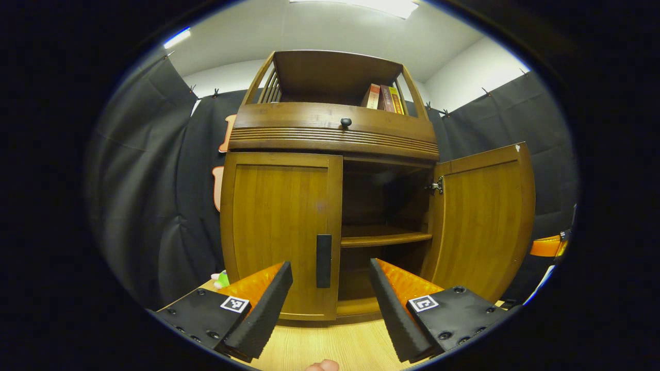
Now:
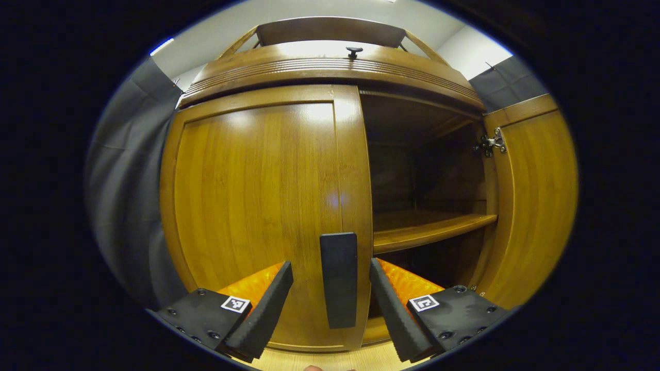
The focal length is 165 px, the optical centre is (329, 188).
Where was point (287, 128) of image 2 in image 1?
[302, 181]
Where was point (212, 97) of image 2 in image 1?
[255, 150]
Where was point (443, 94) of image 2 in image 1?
[402, 154]
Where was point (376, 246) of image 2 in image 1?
[342, 243]
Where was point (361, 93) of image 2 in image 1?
[345, 159]
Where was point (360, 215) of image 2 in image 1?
[335, 227]
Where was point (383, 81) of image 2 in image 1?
[360, 151]
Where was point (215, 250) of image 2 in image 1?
[257, 241]
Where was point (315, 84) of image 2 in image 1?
[318, 154]
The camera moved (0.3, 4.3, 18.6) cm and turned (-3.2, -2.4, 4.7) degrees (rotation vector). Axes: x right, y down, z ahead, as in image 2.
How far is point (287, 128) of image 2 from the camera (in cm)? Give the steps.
Match in image 1: (302, 181)
Lens distortion: too large to triangulate
Estimated depth ~ 16.5 cm
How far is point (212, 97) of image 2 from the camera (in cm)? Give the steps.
Match in image 1: (255, 150)
Lens distortion: too large to triangulate
Estimated depth ~ 15.7 cm
